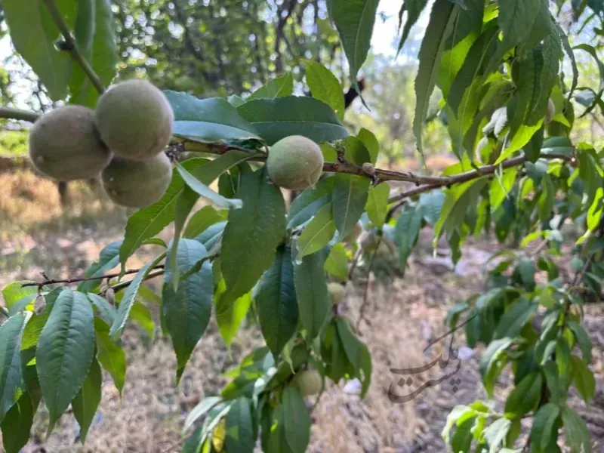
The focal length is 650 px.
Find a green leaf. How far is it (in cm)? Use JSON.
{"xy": [64, 351], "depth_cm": 42.9}
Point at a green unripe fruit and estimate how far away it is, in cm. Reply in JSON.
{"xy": [68, 144], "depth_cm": 30.2}
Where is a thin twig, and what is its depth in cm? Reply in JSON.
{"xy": [84, 278], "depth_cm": 51.7}
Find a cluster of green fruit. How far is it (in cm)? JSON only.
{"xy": [109, 143], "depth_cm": 29.9}
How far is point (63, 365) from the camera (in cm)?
42.3
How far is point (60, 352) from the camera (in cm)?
42.8
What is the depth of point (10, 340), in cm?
46.2
